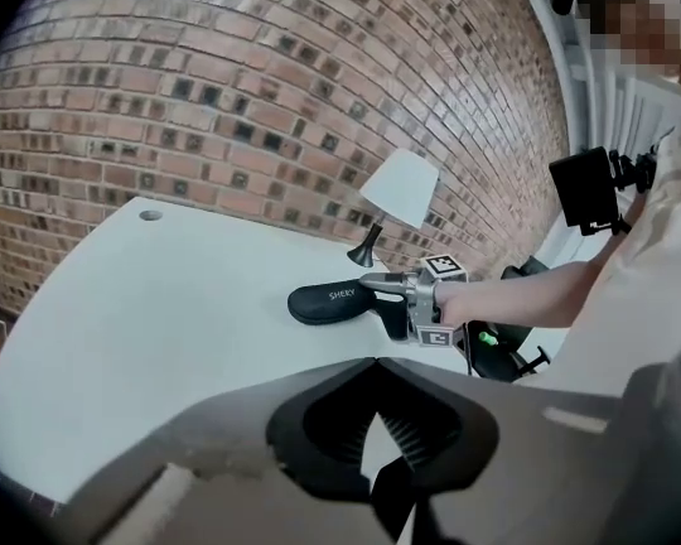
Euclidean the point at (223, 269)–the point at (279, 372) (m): 0.227
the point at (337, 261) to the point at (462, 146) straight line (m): 0.706
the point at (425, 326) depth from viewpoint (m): 0.262
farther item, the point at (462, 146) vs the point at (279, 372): point at (462, 146)
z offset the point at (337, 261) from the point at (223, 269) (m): 0.220
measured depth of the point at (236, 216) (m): 0.529
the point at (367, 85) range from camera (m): 0.398
